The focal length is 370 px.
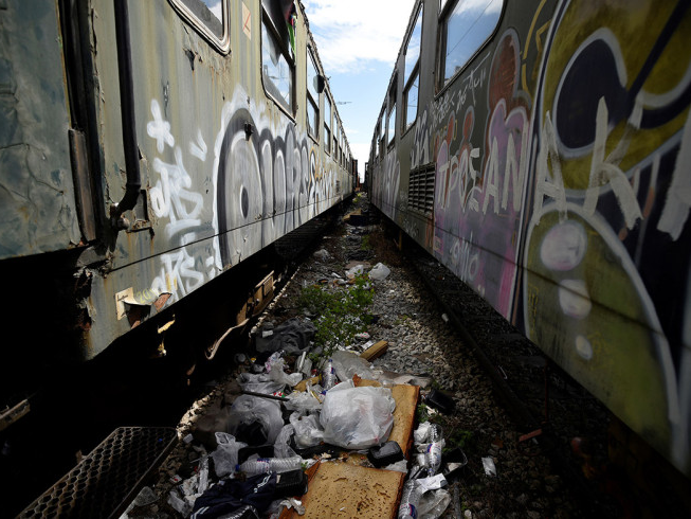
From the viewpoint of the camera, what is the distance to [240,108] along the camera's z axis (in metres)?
2.75

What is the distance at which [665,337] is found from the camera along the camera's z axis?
1050 mm

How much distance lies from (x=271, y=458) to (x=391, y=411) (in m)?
0.85

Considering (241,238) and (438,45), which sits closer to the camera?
(241,238)

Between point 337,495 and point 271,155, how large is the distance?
295 cm

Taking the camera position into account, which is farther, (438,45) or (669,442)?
(438,45)

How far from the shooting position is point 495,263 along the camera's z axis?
232 cm

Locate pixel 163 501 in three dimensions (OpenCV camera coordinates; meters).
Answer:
(-1.05, 1.39, 2.13)

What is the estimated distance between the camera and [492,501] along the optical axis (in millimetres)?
2105

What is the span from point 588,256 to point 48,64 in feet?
6.14

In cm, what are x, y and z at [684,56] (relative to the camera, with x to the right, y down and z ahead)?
(92, -55, 103)

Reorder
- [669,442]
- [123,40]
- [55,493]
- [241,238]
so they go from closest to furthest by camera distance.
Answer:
[669,442] < [123,40] < [55,493] < [241,238]

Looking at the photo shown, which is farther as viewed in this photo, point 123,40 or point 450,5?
point 450,5

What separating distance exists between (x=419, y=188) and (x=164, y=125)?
150 inches

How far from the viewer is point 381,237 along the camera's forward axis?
35.1ft

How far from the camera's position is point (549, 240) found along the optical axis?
67.1 inches

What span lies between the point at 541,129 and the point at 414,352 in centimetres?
271

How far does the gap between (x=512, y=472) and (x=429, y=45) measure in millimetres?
4502

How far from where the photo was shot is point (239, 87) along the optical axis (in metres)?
2.69

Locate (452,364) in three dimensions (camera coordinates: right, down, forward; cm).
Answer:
(104, 102, 363)

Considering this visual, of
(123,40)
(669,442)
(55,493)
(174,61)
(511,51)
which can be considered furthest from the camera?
(511,51)

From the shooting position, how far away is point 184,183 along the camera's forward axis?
6.10ft

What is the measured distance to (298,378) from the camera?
3.32 metres
